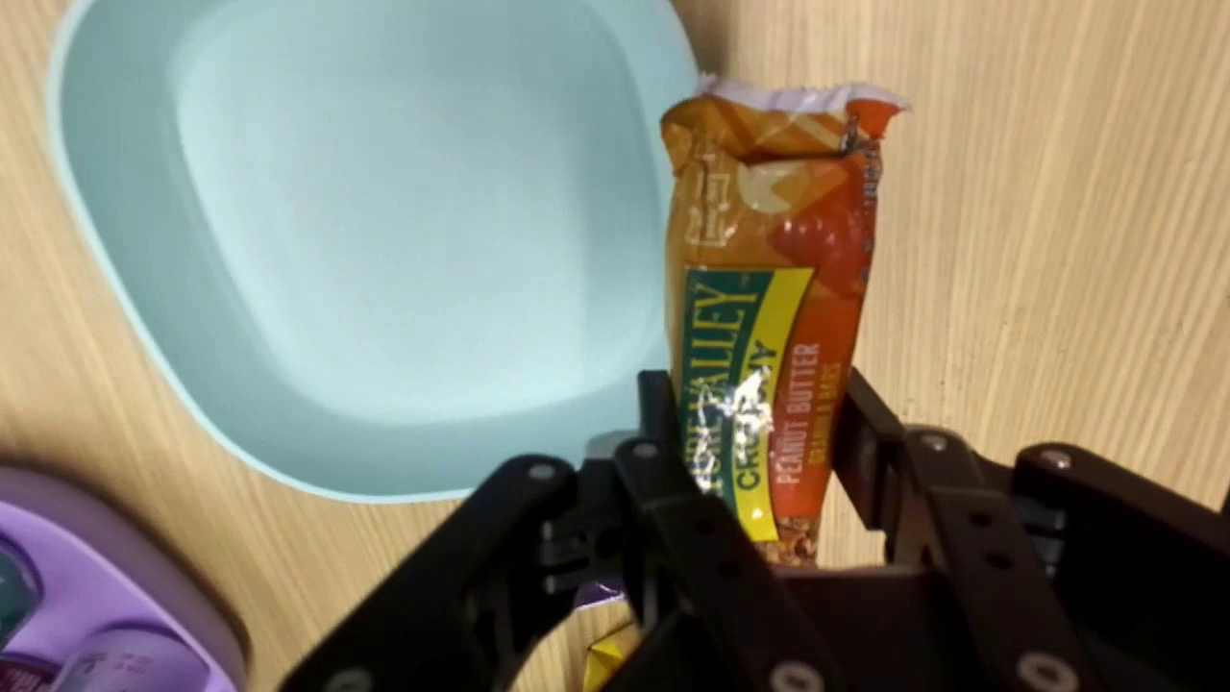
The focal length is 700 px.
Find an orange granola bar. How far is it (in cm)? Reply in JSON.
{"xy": [769, 241], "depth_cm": 13.1}
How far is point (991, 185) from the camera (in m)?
0.24
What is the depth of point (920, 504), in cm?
10.4
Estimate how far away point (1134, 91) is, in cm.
22.9
